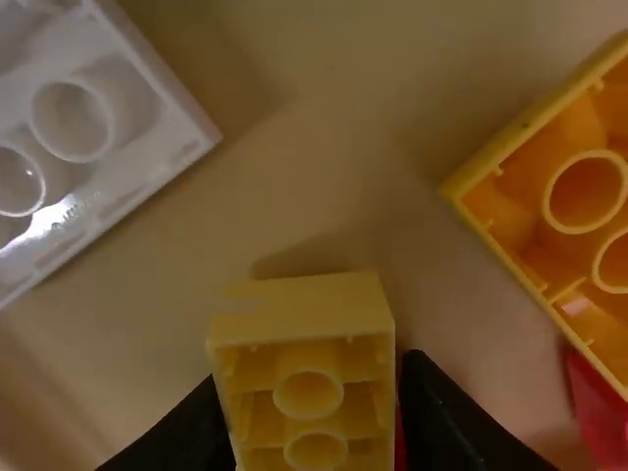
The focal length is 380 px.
Q1. How far apart sideways are the gripper tips and the small yellow block at (307, 314), and in what direction (millimetres)? Reply in plain English.
A1. I'd say 3 millimetres to the left.

Q2. wrist camera: gripper needs up or down to point at the yellow-orange block at (580, 206)? Reply in plain English.
A2. Direction: up.

Q3. Can you tell me how I should move the hand, sideways, vertically and forward or back, to get to the white block at (74, 128) (millimetres)? Reply in plain English.
A3. Head 43 millimetres to the left, 61 millimetres up and 3 millimetres back.

Q4. Relative to the hand, does the yellow-orange block at (580, 206) fall on the left or right? Reply in plain English.
A4. Should be right.

Q5. In the gripper's own coordinates, how far up or down is the small yellow block at (307, 314) from its approach axis (millimetres)? Reply in plain English.
A5. Target offset 29 millimetres up.

